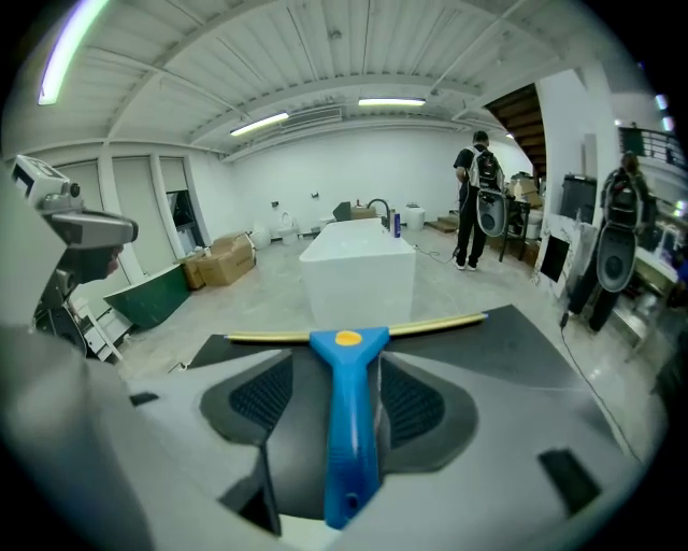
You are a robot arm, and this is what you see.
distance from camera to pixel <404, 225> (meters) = 3.92
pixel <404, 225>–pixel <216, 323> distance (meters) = 4.32
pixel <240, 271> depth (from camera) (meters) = 2.48
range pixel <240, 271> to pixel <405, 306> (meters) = 2.53
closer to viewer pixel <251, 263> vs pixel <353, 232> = pixel <353, 232>
